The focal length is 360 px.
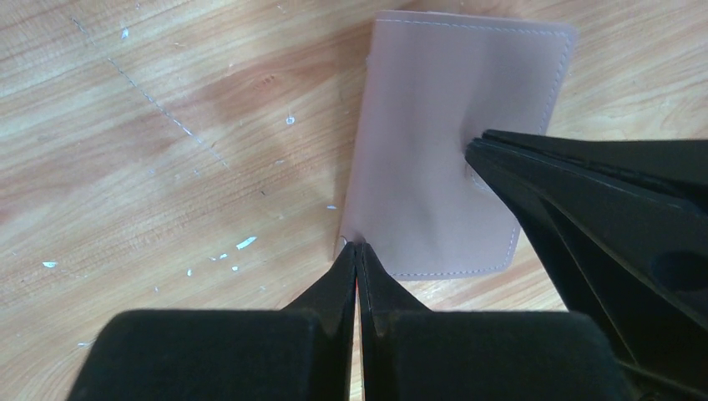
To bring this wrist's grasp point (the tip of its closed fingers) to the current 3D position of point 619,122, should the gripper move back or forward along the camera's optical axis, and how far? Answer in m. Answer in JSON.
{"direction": "forward", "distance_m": 0.027}

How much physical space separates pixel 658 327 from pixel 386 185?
91 millimetres

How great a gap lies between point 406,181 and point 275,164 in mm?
51

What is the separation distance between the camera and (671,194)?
2.90 inches

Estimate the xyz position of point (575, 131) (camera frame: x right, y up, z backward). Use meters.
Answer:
(0.103, 0.035, -0.171)

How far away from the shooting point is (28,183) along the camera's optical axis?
0.392 ft

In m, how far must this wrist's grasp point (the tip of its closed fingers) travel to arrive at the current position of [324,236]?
0.02

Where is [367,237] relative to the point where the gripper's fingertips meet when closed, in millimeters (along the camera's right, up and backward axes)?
(4, 5, 1)

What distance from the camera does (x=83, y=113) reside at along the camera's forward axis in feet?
0.38

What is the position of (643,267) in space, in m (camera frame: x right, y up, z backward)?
(0.052, -0.012, -0.066)

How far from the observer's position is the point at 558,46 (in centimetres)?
13.1

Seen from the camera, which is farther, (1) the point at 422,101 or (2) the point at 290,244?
(2) the point at 290,244

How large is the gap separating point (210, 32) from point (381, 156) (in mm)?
71

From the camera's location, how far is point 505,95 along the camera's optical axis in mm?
135

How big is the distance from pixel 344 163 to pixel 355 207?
0.02 m

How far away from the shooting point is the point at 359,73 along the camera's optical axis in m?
0.13

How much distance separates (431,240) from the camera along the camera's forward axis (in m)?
0.15

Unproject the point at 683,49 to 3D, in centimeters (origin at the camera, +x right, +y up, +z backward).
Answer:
(15.2, 7.3, -16.8)

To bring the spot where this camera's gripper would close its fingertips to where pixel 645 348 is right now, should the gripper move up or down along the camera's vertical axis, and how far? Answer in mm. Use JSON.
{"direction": "down", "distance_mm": 18}

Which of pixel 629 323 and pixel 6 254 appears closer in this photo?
pixel 629 323

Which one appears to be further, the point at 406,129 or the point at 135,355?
the point at 406,129

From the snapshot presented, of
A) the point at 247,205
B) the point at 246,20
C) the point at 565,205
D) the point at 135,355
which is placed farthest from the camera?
the point at 247,205

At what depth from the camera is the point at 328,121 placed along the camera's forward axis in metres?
0.14

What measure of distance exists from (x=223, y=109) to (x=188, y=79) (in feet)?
0.05

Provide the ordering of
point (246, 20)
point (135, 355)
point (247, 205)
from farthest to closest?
point (247, 205), point (246, 20), point (135, 355)

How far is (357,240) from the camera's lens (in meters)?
0.15

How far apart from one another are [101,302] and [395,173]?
5.06 inches
